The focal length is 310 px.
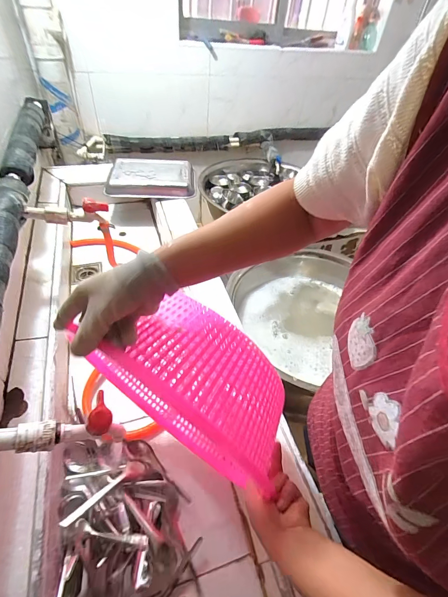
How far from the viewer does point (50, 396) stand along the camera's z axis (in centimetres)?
60.3

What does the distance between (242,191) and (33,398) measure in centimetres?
133.9

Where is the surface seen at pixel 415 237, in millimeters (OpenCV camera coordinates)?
(128, -41, 206)

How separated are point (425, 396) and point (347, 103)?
7.113ft

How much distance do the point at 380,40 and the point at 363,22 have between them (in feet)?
0.410

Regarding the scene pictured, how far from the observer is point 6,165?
0.733m

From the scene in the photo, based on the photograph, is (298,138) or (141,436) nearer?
(141,436)

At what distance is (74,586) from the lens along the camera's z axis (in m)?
0.493

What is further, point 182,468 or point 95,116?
point 95,116

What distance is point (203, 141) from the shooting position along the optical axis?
5.584 ft

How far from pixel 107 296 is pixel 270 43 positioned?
5.830ft

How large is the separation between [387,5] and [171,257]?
6.412ft

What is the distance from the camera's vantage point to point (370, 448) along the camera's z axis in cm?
23.1

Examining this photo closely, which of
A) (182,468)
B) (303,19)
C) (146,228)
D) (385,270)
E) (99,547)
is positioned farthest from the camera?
(303,19)

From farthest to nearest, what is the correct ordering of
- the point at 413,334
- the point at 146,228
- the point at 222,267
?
the point at 146,228 > the point at 222,267 > the point at 413,334

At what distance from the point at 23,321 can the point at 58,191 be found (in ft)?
1.934

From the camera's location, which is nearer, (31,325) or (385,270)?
(385,270)

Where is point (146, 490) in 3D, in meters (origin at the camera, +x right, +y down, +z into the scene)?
(-0.141, 0.348, 0.557)

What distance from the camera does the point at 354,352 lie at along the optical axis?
249 mm

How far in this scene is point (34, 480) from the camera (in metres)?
0.499

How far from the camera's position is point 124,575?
0.517 meters

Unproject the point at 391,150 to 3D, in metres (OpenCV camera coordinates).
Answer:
(0.118, -0.105, 0.217)

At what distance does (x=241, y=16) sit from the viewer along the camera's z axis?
1517 mm
